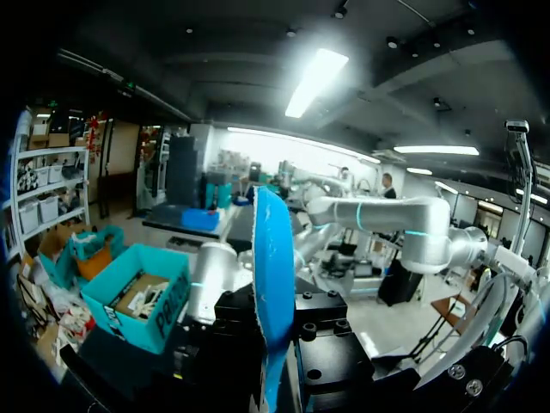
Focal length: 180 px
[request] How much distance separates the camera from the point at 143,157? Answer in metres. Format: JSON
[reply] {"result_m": 3.064}
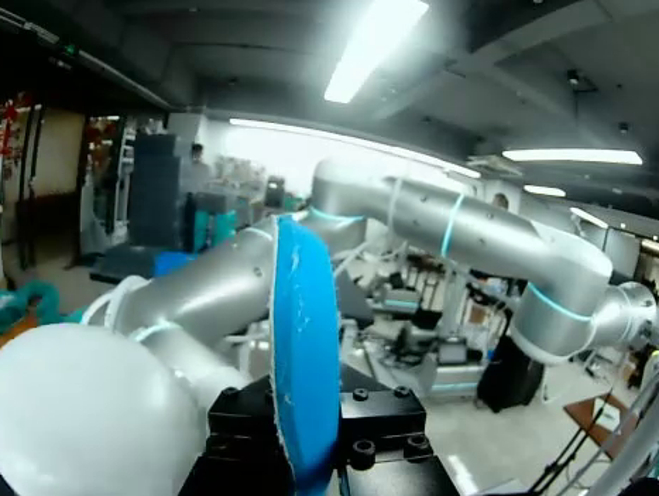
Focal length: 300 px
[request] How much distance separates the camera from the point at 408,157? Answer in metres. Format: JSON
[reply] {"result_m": 5.059}
